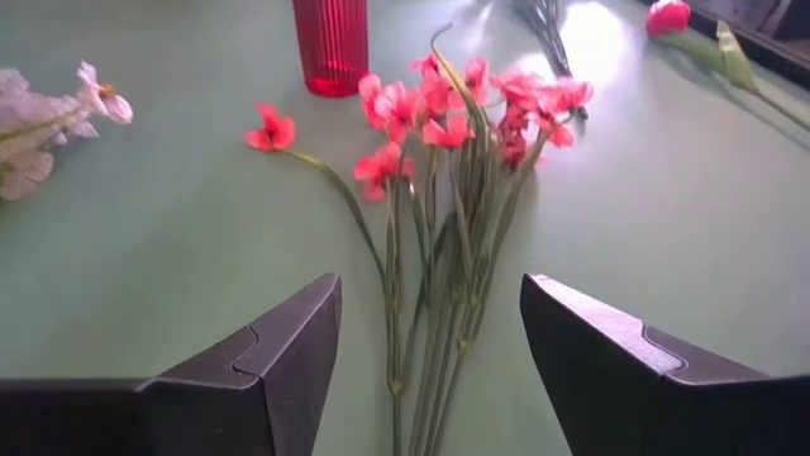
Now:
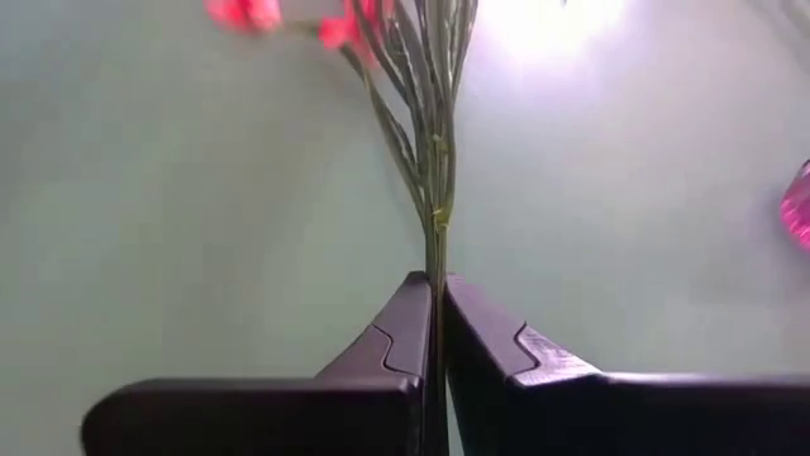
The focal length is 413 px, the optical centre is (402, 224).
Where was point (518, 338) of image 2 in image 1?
on the gripper
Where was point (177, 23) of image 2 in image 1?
[264, 192]
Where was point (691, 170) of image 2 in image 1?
[743, 265]
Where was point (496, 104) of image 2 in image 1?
[544, 227]
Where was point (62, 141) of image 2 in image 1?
[179, 304]
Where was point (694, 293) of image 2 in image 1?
hidden
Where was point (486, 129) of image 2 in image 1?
[540, 252]
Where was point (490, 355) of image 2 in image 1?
on the gripper
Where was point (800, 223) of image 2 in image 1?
out of view
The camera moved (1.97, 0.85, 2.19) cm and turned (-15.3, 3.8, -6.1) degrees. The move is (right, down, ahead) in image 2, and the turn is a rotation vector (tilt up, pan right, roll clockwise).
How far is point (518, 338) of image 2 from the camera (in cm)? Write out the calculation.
Same point in image 1: it moves with the camera, so can't triangulate
Depth ≈ 6.9 cm
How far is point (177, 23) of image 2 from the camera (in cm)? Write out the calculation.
Same point in image 1: (264, 192)
Lens distortion: small
Corrected for the turn = (264, 192) rotated by (15.3, -3.8, 6.1) degrees = (233, 56)
Disparity in x = 233 - 177 = 56 px
Pixels from centre = 233 - 402 = -169 px
Depth = (focal length * move right - pixels from centre * move ahead) / disparity = (413 * 1.97 - (-169) * 2.19) / 56 = (813.61 - (-370.11)) / 56 = 1183.72 / 56 = 21.1 cm
